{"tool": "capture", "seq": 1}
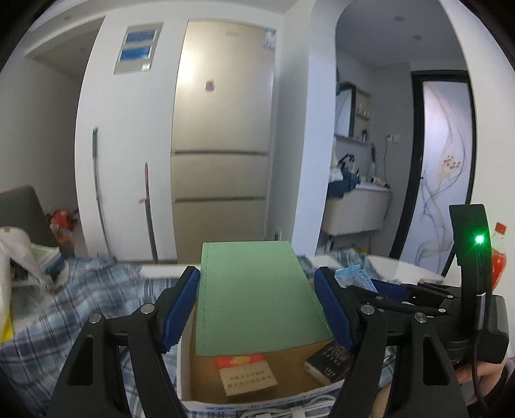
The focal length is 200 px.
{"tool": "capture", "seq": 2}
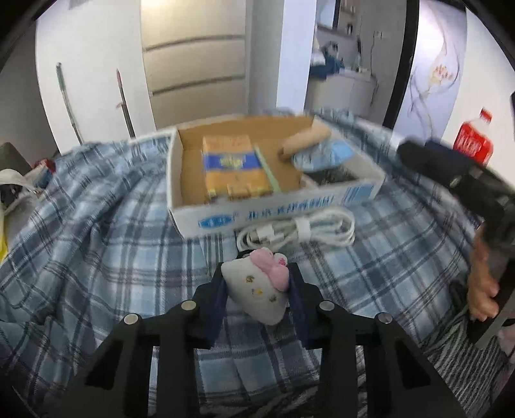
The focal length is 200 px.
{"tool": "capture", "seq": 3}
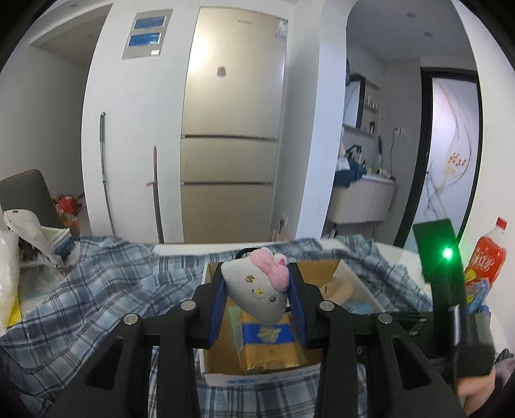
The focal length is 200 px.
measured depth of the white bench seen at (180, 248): 393 mm.
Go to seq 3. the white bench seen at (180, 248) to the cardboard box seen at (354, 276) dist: 342 mm.
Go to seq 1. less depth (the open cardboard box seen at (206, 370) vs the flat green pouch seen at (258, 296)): The flat green pouch.
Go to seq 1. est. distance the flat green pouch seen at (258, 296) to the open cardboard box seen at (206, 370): 169 mm.
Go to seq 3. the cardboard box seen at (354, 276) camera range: 294 mm.
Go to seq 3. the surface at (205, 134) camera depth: 916 mm.
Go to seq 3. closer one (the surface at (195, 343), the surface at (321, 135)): The surface at (195, 343).
